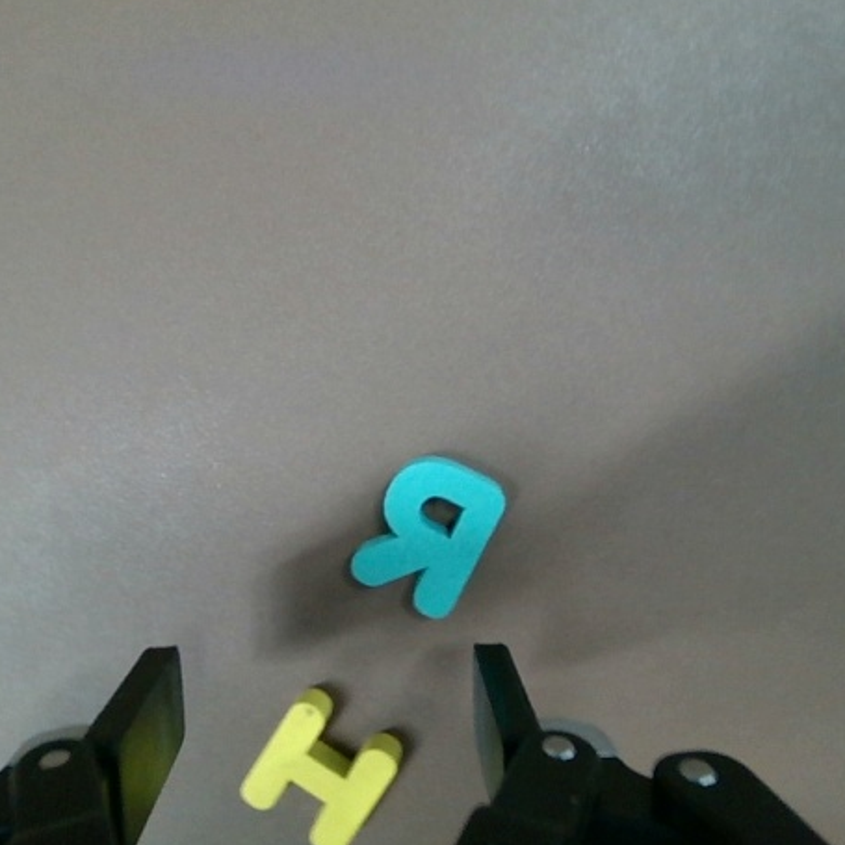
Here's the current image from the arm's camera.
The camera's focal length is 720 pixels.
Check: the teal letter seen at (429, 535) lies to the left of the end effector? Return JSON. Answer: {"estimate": false}
